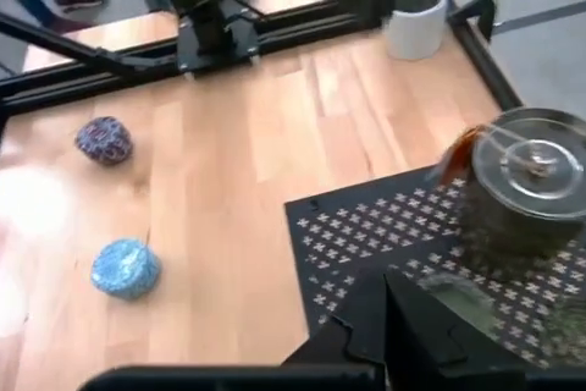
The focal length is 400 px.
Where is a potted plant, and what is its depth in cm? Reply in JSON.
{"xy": [415, 25], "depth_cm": 54.1}
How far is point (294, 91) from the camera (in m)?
0.582
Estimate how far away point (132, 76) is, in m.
0.612
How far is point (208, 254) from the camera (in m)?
0.462
